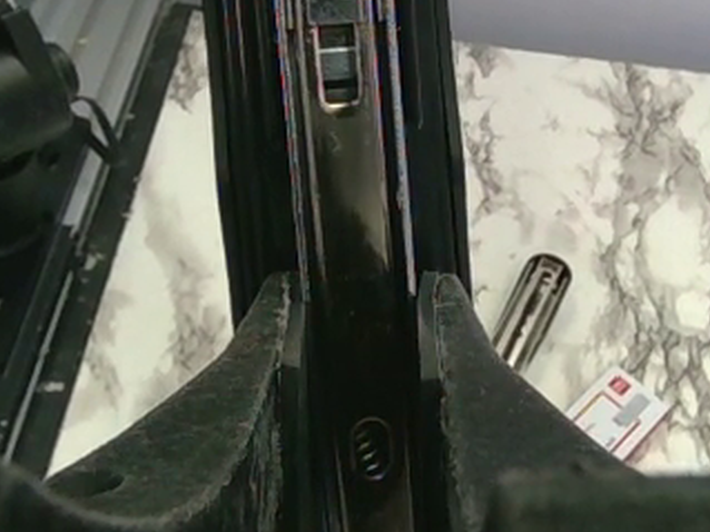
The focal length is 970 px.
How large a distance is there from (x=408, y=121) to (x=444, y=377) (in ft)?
0.150

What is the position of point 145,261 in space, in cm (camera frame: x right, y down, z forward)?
(-12.2, -0.4, 57.9)

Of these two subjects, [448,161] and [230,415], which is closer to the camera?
[230,415]

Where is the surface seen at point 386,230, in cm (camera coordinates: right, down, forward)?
(0.4, -0.5, 13.4)

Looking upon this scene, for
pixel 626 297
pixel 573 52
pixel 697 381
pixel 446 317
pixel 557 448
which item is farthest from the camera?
pixel 573 52

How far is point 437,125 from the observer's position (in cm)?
13.6

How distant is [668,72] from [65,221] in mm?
469

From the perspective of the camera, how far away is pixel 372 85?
0.421 ft

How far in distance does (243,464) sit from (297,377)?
0.021 m

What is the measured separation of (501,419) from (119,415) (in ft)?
1.470

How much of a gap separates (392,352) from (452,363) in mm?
33

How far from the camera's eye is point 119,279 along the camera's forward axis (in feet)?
1.867

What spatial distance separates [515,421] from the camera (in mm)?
88

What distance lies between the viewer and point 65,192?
0.596 metres

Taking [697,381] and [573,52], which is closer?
[697,381]

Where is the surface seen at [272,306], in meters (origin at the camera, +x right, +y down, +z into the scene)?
(-0.010, 0.005, 0.127)

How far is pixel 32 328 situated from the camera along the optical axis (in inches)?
21.30

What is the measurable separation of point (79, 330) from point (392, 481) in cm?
43.5

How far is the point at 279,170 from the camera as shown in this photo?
135 mm

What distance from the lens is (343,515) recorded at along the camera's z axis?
13.9 centimetres

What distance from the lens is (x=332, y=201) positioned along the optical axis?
133 mm

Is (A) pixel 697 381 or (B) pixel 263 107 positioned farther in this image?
(A) pixel 697 381

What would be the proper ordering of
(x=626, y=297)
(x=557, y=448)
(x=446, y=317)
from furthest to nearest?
(x=626, y=297) > (x=446, y=317) > (x=557, y=448)
